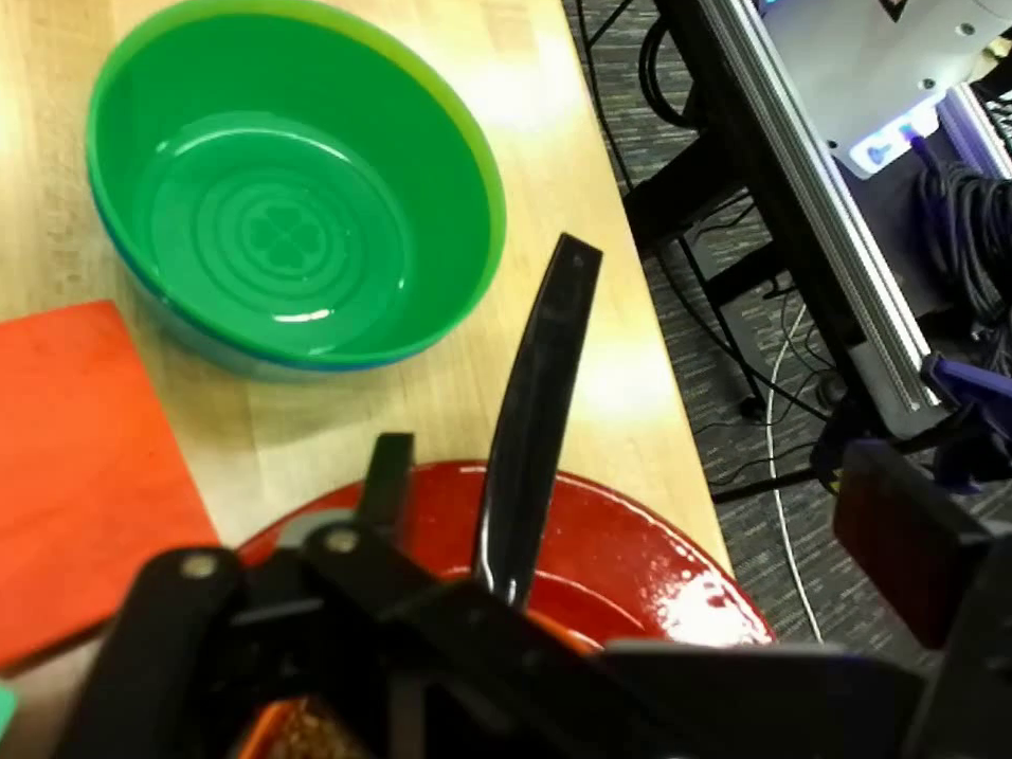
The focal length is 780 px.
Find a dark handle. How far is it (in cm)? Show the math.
Location: (532, 418)
Edges: (500, 412), (564, 426)
Size in pixels = sqrt((564 - 500)**2 + (426 - 412)**2) = 66 px
True size ~ 1.8 cm
Distance from the camera = focal length * true size / size in pixels = 780 * 1.8 / 66 = 21.3 cm
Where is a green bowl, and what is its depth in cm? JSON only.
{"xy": [292, 169], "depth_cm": 26.7}
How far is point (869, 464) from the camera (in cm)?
14.9
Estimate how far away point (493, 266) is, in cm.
24.9
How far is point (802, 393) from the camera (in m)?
1.942
